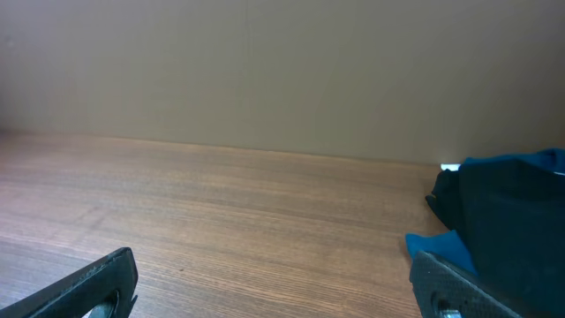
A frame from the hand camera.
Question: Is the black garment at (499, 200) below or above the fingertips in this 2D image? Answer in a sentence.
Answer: The black garment at (499, 200) appears above the fingertips in the 2D image.

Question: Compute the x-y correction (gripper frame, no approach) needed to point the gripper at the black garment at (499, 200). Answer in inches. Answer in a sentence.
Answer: The in-plane displacement from the gripper axis to the black garment at (499, 200) amounts to 11.7 in right and 5.6 in down.

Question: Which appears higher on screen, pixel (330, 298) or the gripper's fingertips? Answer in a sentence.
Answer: The gripper's fingertips are higher in the image.

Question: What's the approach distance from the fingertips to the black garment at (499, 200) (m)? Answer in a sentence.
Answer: The fingertips would draw even with the black garment at (499, 200) after a forward move of 0.259 m.

